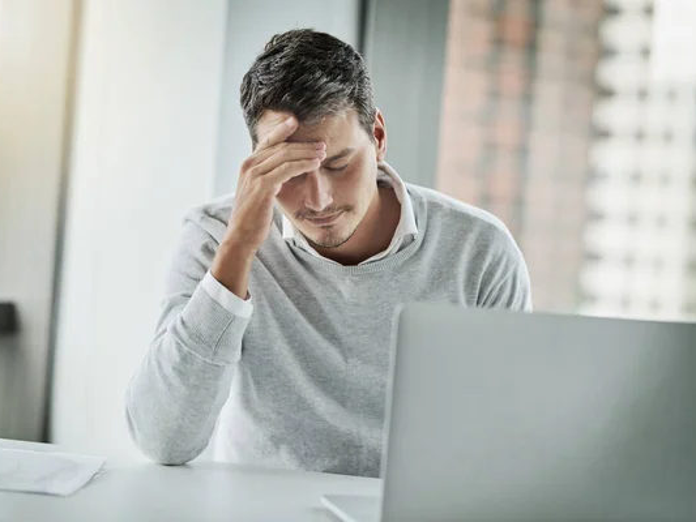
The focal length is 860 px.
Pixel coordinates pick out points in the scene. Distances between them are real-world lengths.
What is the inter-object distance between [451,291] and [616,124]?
1.22 meters

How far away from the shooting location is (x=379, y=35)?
257 centimetres

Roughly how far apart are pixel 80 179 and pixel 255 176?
119 cm

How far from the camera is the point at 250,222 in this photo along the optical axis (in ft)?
4.58

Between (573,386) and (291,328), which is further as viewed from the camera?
(291,328)

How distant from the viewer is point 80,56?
2453 mm

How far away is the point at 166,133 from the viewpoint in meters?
2.36

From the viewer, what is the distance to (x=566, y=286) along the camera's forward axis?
258cm

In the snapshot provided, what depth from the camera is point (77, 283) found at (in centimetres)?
246

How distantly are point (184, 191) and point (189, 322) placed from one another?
3.69 feet

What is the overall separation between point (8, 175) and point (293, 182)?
51.1 inches

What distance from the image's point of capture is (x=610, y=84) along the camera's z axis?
2.53 metres

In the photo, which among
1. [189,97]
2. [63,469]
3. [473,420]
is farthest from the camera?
[189,97]

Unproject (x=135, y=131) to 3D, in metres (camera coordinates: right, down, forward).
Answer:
(-0.59, -0.36, 2.38)

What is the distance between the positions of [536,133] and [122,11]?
4.08 ft

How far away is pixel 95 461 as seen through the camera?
1204 mm

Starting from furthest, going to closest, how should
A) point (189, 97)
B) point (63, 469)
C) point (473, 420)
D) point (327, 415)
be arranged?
1. point (189, 97)
2. point (327, 415)
3. point (63, 469)
4. point (473, 420)

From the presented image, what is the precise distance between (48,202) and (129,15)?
1.90 ft

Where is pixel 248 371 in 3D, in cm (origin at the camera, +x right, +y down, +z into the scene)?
(-18, 19, 152)

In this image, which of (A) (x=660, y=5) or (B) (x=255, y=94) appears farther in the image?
(A) (x=660, y=5)

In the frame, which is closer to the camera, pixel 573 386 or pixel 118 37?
pixel 573 386

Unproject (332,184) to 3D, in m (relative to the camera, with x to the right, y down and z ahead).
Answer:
(-0.03, -0.13, 1.50)

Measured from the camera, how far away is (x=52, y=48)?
243 cm
